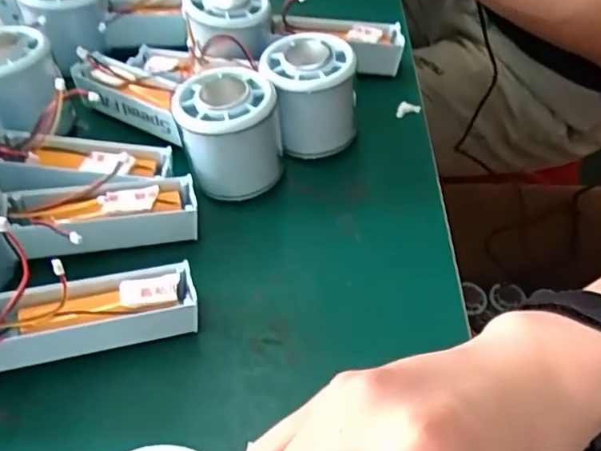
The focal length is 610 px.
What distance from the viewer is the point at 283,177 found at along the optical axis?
0.374 metres

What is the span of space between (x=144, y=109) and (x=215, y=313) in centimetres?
14.0

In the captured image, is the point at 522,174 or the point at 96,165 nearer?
the point at 96,165

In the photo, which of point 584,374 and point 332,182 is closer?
point 584,374

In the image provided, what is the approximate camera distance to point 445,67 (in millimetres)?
723

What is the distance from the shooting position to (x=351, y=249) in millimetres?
343

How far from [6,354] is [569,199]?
30.02 inches

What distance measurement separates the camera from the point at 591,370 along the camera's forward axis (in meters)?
0.226

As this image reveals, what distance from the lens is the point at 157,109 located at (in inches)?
14.25

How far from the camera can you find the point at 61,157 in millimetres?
348

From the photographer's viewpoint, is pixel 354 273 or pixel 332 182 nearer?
pixel 354 273

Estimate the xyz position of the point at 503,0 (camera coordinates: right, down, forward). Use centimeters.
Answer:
(17.4, -19.3, 52.0)

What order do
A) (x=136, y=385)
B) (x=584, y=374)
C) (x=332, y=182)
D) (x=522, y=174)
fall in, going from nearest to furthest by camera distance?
(x=584, y=374) < (x=136, y=385) < (x=332, y=182) < (x=522, y=174)

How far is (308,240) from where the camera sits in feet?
1.134

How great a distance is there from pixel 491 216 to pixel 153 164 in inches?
24.84

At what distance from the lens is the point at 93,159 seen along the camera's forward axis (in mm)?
339

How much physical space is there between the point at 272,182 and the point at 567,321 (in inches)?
7.09

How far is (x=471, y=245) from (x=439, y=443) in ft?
2.541

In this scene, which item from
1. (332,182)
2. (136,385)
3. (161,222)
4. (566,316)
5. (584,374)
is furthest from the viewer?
(332,182)

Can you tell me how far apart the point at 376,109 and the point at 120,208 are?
20.1 centimetres

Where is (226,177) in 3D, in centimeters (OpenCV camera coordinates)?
(-4.2, -2.7, 34.2)

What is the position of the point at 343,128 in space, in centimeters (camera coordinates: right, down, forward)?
(2.6, -5.9, 37.2)

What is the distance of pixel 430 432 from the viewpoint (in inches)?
6.71
